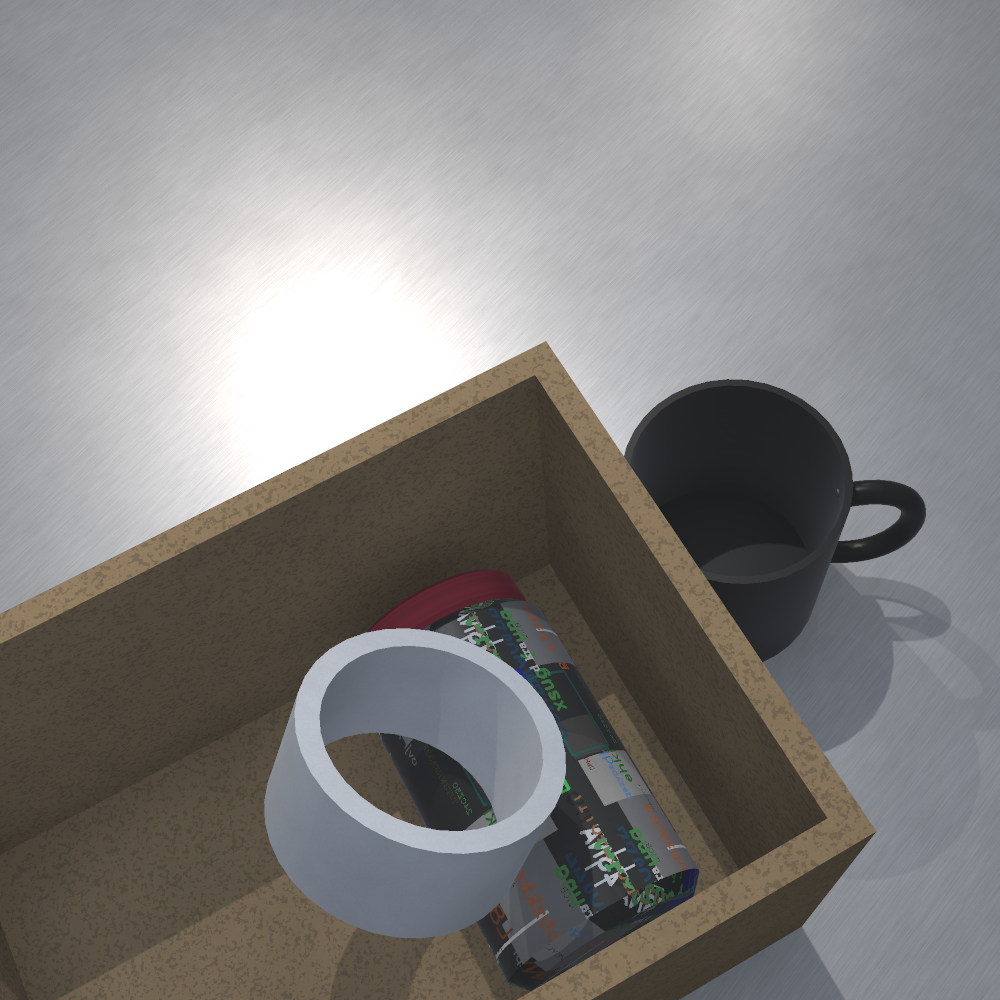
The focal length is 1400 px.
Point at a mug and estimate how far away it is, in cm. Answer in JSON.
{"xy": [761, 499], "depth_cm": 64.6}
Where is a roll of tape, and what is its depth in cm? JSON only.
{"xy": [380, 849], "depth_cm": 42.5}
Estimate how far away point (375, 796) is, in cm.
59.9
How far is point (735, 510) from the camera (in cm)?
64.6
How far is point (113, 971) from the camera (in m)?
0.573
